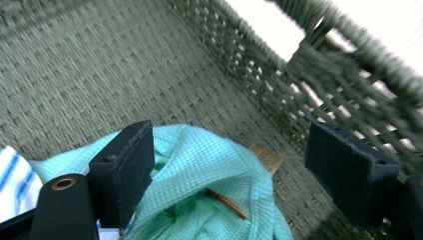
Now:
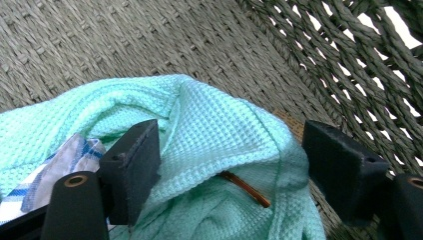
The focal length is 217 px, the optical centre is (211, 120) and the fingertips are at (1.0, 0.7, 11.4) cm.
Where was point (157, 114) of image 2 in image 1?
[162, 154]
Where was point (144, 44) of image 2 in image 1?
[154, 103]
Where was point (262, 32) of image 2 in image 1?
[240, 91]
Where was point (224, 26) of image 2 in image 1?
[212, 88]
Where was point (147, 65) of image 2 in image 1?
[156, 118]
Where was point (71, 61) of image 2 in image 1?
[102, 117]
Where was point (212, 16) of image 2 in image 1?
[204, 81]
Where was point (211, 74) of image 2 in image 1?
[204, 123]
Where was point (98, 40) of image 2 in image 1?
[122, 102]
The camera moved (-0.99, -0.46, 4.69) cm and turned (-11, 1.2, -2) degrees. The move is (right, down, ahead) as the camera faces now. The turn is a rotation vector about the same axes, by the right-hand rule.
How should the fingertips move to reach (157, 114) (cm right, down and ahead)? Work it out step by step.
Same point in image 1: (162, 154)
Lens distortion: small
With the camera's turn undone = (162, 154) rotated by (11, -1.2, 2) degrees = (157, 110)
Disparity in y = 110 - 114 = -4 px, too small to triangulate
Estimated depth ≈ 10.9 cm
Right of the camera = (x - centre x) × depth / focal length = (157 - 211) × 10.9 / 217 = -2.7 cm
Down from the camera = (y - centre y) × depth / focal length = (114 - 120) × 10.9 / 217 = -0.3 cm
From the fingertips = (right, down, depth) - fingertips = (-2.7, -0.3, 10.9) - (1.0, 0.7, 11.4) = (-3.7, -1.0, -0.5) cm
If I closed now, would that point be between the fingertips? maybe
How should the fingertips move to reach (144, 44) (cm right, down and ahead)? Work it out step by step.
Same point in image 1: (154, 103)
Lens distortion: small, but the shift is too small to rely on once the turn is undone
Estimated depth ≈ 13.8 cm
Right of the camera = (x - centre x) × depth / focal length = (144 - 211) × 13.8 / 217 = -4.3 cm
Down from the camera = (y - centre y) × depth / focal length = (44 - 120) × 13.8 / 217 = -4.8 cm
From the fingertips = (right, down, depth) - fingertips = (-4.3, -4.8, 13.8) - (1.0, 0.7, 11.4) = (-5.3, -5.5, 2.4) cm
If I closed now, would that point be between the fingertips? no
